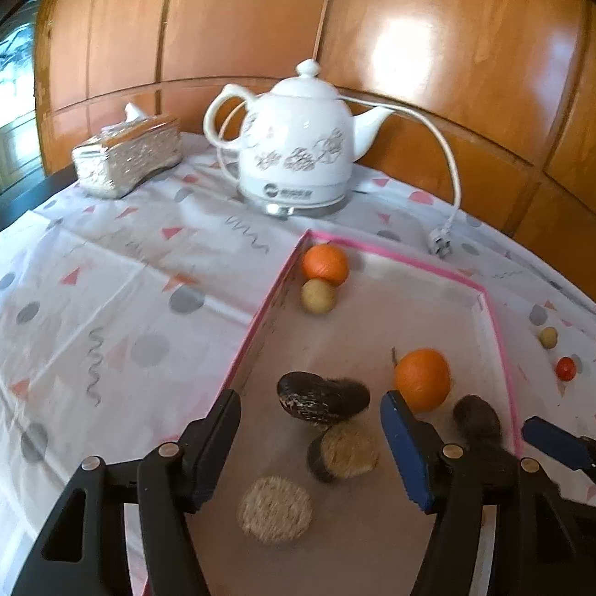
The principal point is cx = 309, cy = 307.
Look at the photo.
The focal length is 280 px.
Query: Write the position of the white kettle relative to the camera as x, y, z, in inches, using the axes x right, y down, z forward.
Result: (-0.3, -7.4, 10.0)
